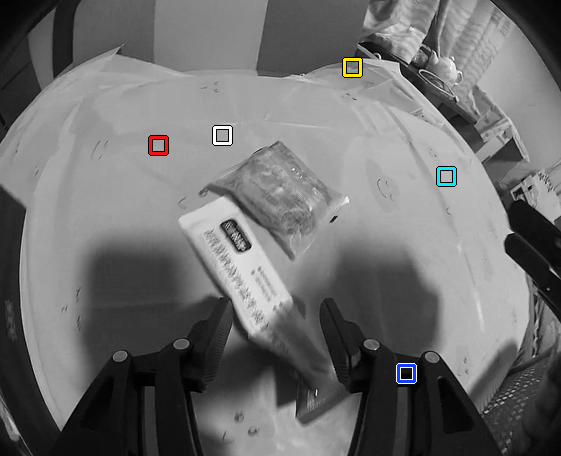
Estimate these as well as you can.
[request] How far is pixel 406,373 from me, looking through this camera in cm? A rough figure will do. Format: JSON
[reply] {"estimate_cm": 6}
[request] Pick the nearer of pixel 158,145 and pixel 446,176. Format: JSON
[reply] {"estimate": "pixel 158,145"}
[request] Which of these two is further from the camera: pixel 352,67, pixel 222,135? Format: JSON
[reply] {"estimate": "pixel 352,67"}
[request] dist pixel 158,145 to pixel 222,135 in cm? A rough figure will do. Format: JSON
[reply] {"estimate_cm": 6}
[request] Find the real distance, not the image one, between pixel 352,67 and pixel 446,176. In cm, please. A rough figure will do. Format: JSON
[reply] {"estimate_cm": 54}
